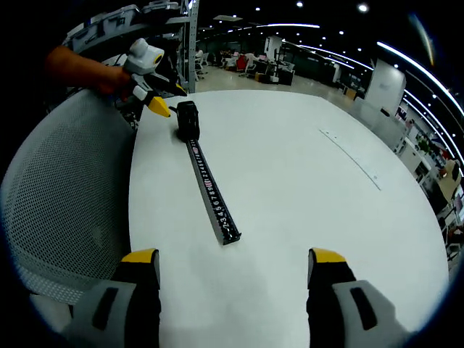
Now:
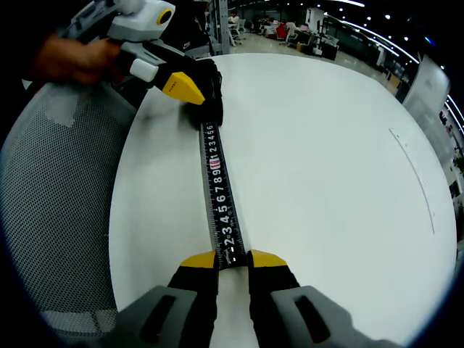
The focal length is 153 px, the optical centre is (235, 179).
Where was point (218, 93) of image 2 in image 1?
[197, 123]
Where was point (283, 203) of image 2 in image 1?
[235, 170]
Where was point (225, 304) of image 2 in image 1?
[211, 220]
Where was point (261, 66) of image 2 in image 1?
[221, 101]
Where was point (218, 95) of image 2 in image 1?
[197, 124]
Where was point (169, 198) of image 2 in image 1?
[172, 173]
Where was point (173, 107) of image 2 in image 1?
[165, 130]
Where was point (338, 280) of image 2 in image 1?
[280, 206]
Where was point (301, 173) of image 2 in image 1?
[245, 157]
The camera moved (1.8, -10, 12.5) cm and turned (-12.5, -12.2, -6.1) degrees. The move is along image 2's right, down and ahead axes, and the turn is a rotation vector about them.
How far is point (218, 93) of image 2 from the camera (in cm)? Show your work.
Match in image 1: (197, 123)
Lens distortion: too large to triangulate
Estimated depth: about 16.8 cm
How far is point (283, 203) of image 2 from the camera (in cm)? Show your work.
Match in image 1: (235, 170)
Lens distortion: small
With the camera's turn undone = (235, 170) rotated by (12.5, 12.2, 6.1) degrees = (272, 137)
Disparity in y = 137 - 203 = -66 px
Pixels from centre = 137 - 179 = -42 px
Depth = (focal length * move down - pixels from centre * move ahead) / disparity = (153 * (-10) - (-42) * 12.5) / (-66) = (-1530 - (-525)) / (-66) = -1005 / (-66) = 15.2 cm
